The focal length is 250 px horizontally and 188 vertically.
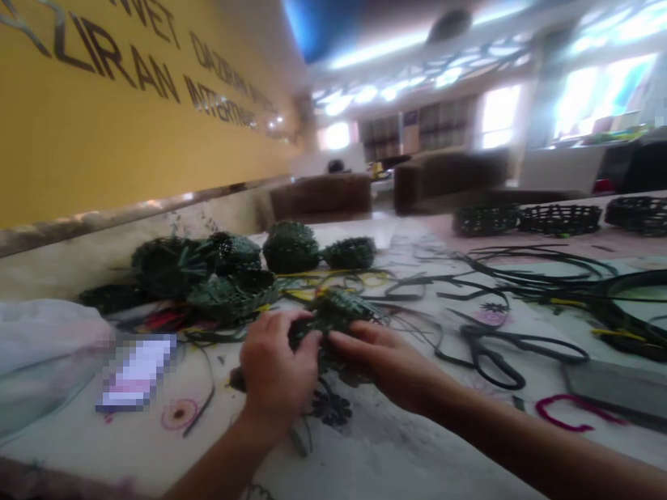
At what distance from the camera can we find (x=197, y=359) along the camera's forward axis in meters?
0.406

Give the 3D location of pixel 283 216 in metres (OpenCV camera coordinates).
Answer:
(-0.405, -0.358, 2.028)

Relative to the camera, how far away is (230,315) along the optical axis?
0.489 meters

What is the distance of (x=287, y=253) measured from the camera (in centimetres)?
73.3

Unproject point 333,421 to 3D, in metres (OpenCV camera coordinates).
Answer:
(0.001, 0.278, 0.308)

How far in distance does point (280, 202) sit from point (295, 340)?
1775mm

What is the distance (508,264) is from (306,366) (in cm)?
65.2

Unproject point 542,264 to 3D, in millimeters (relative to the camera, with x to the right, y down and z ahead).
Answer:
(455, 47, 713)

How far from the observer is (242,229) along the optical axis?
5.599ft

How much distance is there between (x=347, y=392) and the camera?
13.97 inches

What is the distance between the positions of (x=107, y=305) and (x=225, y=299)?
305mm

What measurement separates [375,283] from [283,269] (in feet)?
0.883

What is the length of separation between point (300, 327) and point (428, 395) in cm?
13.9

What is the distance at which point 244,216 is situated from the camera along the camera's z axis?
1.734 meters

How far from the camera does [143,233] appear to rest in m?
0.755

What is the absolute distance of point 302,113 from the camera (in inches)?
188.62

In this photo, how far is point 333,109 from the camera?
469.2 centimetres
